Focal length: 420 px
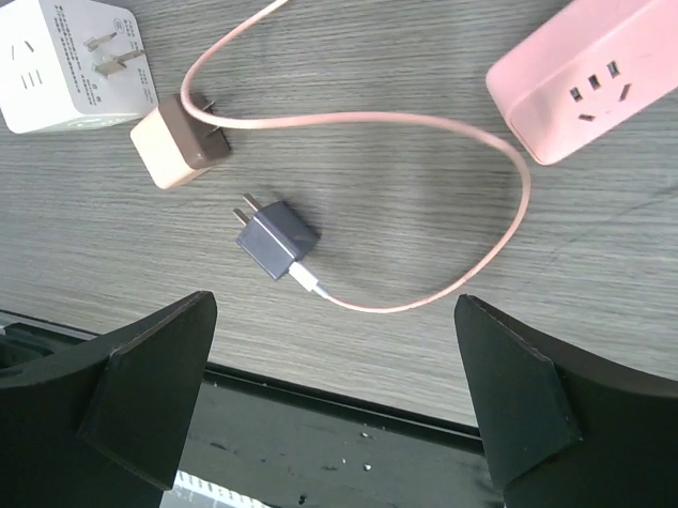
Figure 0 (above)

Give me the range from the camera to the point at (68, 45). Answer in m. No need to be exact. about 0.21 metres
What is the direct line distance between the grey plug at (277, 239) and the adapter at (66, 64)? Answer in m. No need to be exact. about 0.14 metres
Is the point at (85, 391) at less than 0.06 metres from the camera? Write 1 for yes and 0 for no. 0
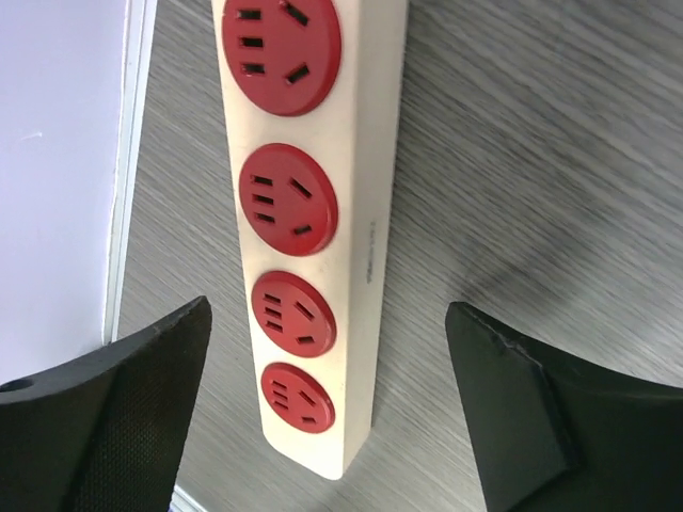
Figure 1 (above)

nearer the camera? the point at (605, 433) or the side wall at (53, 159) the point at (605, 433)
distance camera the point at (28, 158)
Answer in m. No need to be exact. about 0.21 metres
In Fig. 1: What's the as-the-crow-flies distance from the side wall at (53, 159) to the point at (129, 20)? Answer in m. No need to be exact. about 0.09 metres
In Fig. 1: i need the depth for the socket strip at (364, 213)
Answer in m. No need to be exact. about 0.12 metres
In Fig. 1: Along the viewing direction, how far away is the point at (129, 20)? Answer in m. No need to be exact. about 0.17 metres
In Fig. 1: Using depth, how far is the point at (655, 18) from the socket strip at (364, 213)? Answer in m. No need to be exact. about 0.08 metres
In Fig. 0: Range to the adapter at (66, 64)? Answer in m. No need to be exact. about 0.21 metres
